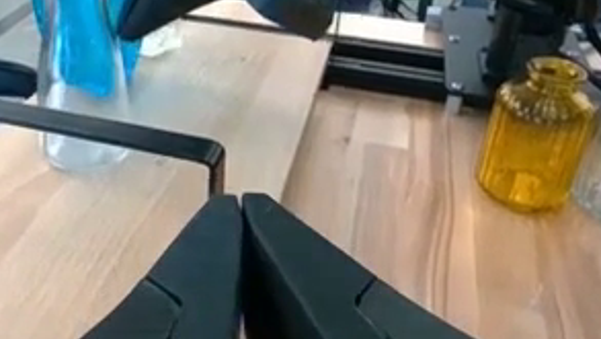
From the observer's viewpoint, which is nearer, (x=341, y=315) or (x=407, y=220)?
(x=341, y=315)

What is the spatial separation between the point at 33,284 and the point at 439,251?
0.252 metres

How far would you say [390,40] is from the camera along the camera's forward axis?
2.264 feet

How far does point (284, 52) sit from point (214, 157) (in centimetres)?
39.3

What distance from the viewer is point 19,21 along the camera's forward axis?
2.724 m

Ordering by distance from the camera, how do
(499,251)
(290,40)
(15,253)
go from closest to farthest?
(15,253) → (499,251) → (290,40)

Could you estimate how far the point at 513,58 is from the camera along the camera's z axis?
22.94 inches

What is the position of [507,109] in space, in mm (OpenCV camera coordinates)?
(135, -41, 472)

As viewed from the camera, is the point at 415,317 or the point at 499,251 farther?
the point at 499,251

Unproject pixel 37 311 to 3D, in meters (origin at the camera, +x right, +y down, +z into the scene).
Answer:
(-0.124, 0.067, 0.304)

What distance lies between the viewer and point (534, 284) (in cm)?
43.2

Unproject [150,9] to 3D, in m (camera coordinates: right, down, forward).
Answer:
(-0.087, -0.093, 0.373)

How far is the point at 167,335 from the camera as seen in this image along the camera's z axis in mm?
62

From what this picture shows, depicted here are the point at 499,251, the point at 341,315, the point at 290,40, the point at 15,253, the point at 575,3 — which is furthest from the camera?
the point at 290,40

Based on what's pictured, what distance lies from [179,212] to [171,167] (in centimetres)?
4.5

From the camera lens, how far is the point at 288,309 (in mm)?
76

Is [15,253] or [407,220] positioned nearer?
[15,253]

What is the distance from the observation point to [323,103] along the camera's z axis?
1.929 ft

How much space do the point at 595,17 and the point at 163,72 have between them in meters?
0.345

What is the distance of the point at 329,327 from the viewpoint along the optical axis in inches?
2.61

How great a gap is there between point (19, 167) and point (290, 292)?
0.361m

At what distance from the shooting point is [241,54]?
0.557 meters

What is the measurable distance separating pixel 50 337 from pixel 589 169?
0.372m
